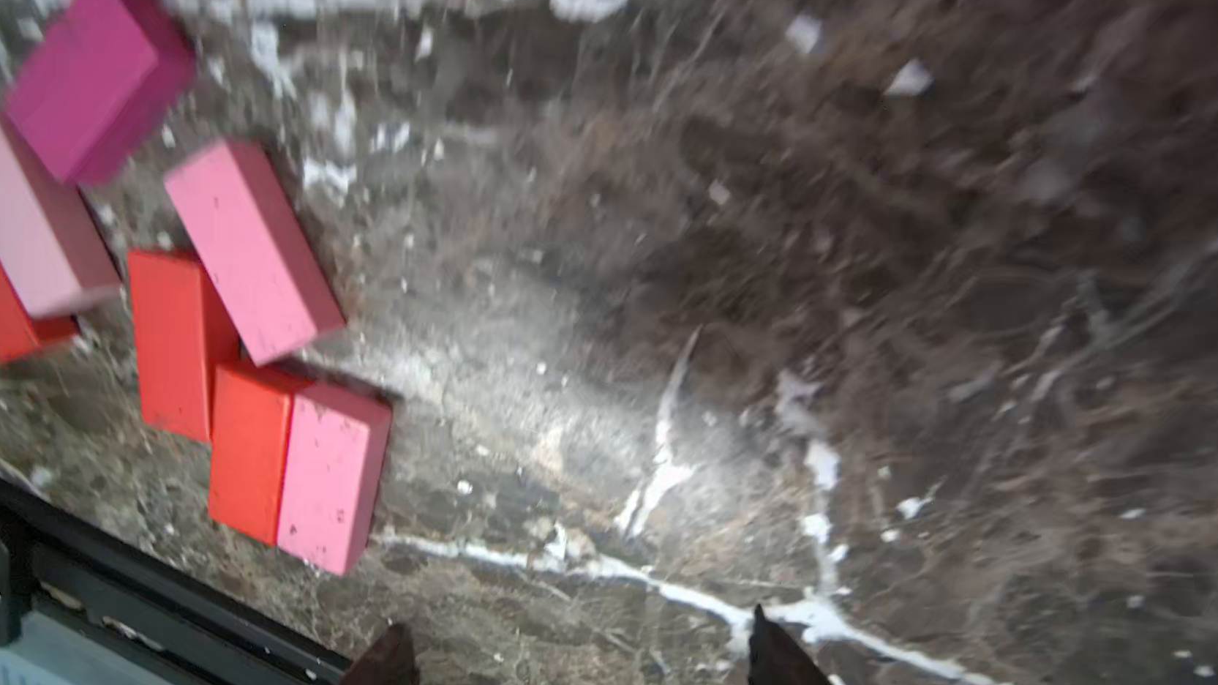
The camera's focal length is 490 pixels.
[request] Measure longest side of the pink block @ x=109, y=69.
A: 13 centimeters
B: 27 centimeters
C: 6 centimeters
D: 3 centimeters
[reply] C
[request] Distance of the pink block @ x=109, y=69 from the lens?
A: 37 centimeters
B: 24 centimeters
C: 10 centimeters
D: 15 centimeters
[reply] D
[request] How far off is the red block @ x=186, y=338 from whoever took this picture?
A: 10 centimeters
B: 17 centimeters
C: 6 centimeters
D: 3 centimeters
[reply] B
